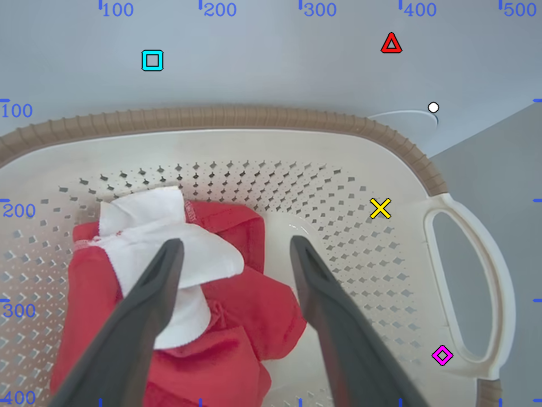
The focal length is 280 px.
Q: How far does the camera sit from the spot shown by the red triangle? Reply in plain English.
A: Depth: 6.9 in.
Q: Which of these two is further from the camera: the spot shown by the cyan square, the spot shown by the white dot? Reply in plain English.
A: The spot shown by the white dot sits farther back.
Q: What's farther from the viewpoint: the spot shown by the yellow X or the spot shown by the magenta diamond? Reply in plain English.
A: That's the spot shown by the yellow X.
